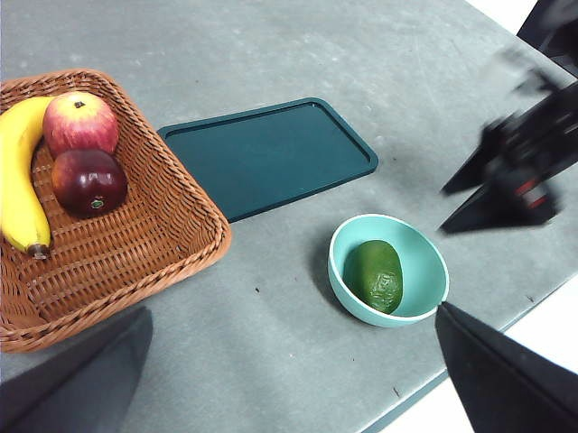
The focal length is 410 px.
(1) Has the spot at pixel column 349, row 23 got more than 380 mm of space between it and the camera?
Solution: yes
(2) Along the viewing direction, how far away is the spot at pixel column 66, row 146 (millimeters)? A rough figure will do. Digits only.
Solution: 393
(3) is there a red apple here
Solution: yes
(4) I'd like the distance from the camera to the dark flat tray near column 272, row 153. (in millimeters) A rough figure will do. Digits only.
Solution: 528
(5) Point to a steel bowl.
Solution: can't see any steel bowl
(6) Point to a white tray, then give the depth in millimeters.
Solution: not in this picture
(7) camera to the dark maroon fruit distance pls
(in millimeters) A rough figure will do. Digits only.
Solution: 368
(8) The spot at pixel column 330, row 76 vs the avocado: is the first one farther from the camera?
Solution: yes
